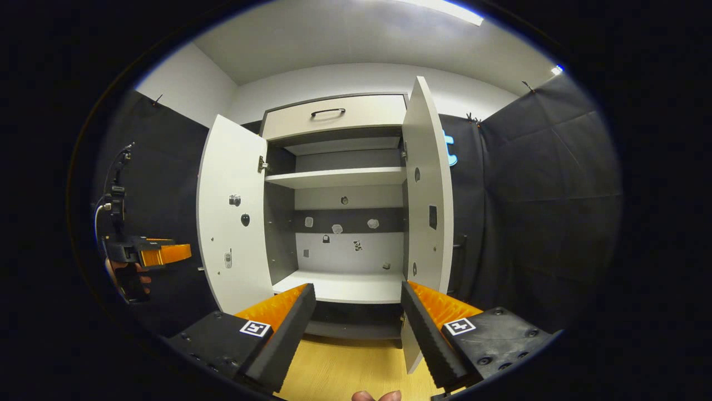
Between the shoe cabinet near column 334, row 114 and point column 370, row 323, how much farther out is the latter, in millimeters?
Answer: Looks like 82 millimeters.
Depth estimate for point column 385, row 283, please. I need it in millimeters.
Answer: Its depth is about 616 millimeters.
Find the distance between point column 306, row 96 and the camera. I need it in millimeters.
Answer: It's about 1057 millimeters away.
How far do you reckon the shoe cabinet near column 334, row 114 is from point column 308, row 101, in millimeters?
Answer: That's roughly 129 millimeters.
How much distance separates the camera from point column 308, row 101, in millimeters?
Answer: The depth is 501 millimeters.
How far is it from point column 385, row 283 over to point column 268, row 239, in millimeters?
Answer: They're about 465 millimeters apart.
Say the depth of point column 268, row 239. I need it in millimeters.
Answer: It's about 545 millimeters away.
